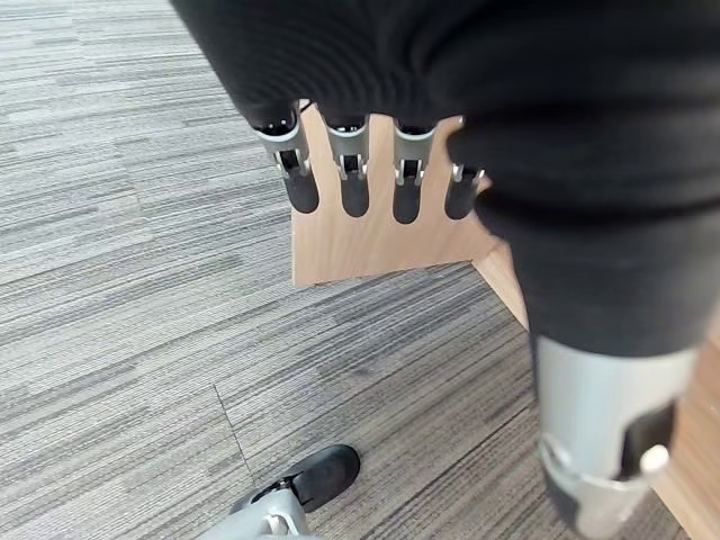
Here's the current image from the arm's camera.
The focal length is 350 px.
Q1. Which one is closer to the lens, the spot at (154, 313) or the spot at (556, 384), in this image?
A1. the spot at (556, 384)

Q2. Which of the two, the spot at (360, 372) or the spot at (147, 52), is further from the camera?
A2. the spot at (147, 52)

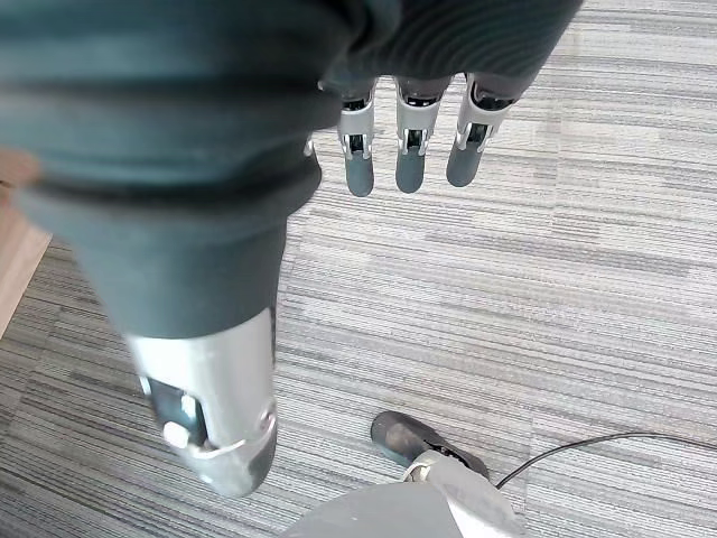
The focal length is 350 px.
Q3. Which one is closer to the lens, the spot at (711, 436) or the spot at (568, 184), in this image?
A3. the spot at (711, 436)

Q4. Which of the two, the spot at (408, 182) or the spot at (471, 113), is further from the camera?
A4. the spot at (408, 182)

